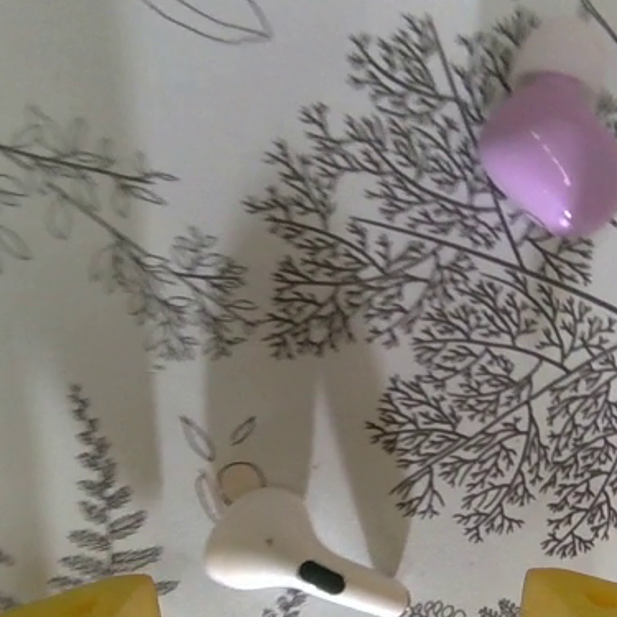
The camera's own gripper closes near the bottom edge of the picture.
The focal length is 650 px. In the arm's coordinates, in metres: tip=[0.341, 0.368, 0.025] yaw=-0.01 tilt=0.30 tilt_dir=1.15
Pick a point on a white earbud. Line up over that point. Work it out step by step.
White earbud: pixel (265, 547)
Where the gripper would land: (341, 599)
Gap right in the picture ~ -0.011 m
Gap up in the picture ~ 0.009 m
Picture right, in the arm's axes = (cos(yaw), sin(yaw)) = (cos(-0.01), sin(-0.01)) = (1.000, -0.010)
Picture up, in the arm's axes = (-sin(yaw), cos(yaw)) = (0.010, 1.000)
Move = gap right * picture right + gap up * picture up = -0.011 * (1.000, -0.010) + 0.009 * (0.010, 1.000) = (-0.011, 0.009) m
New position = tip + move = (0.341, 0.368) + (-0.011, 0.009) = (0.330, 0.377) m
Length of the move = sqrt((-0.011)**2 + 0.009**2) = 0.014 m
Lined up to begin with (within 0.02 m)? 0.014 < 0.02, so yes
